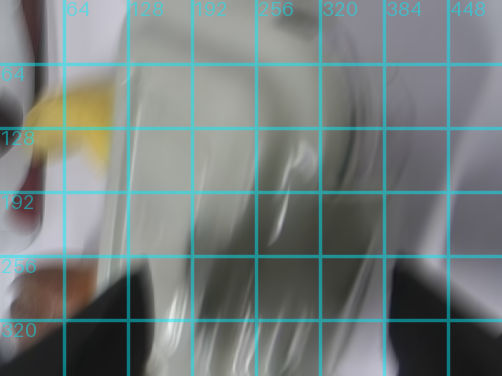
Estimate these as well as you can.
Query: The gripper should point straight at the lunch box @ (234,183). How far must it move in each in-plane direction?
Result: 0.8 cm left and 3.2 cm up
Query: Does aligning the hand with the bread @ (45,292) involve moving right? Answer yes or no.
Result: no
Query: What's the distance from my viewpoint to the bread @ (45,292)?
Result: 27.1 cm
